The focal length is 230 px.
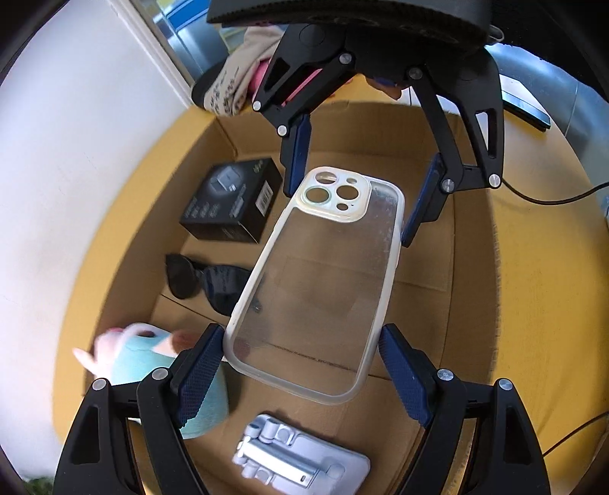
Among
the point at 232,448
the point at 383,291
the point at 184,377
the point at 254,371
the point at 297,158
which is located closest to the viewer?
the point at 184,377

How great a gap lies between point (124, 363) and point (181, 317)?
0.391 feet

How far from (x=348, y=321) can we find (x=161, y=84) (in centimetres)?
100.1

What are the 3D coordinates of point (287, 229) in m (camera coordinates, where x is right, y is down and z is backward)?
(-0.009, -0.022, -0.153)

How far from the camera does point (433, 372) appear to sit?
2.83 inches

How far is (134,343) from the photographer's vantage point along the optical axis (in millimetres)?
152

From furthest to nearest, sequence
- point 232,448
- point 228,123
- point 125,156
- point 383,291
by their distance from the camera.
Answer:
1. point 125,156
2. point 228,123
3. point 232,448
4. point 383,291

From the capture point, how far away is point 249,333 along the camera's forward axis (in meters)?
0.121

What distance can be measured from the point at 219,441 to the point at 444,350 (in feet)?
0.797

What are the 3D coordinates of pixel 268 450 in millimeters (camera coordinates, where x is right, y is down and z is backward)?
(-28, 161, -152)

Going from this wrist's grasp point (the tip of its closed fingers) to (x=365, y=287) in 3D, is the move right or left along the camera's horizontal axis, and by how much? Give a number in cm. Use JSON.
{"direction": "right", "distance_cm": 3.9}

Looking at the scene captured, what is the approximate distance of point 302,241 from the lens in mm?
150

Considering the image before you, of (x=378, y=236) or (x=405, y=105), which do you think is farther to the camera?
(x=405, y=105)

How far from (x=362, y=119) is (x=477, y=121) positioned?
18.6 centimetres

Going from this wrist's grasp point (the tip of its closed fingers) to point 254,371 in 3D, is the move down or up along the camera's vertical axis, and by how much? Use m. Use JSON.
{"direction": "down", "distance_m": 0.021}

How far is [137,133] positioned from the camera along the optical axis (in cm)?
56.6

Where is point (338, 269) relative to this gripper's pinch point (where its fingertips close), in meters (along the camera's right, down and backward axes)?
(0.023, -0.031, -0.012)

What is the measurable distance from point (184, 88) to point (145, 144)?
29.4 cm

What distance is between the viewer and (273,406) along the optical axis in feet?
0.629

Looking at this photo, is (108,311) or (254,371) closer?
(254,371)

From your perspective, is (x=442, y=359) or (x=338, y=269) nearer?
(x=338, y=269)

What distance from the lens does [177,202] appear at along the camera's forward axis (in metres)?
0.284

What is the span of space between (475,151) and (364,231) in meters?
0.092

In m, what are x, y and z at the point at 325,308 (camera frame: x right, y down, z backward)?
(0.014, 0.026, -0.132)

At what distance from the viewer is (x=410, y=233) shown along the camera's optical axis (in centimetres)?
14.2

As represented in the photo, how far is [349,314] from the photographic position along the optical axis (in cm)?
13.0

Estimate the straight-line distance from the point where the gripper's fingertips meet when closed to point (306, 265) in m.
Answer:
0.036
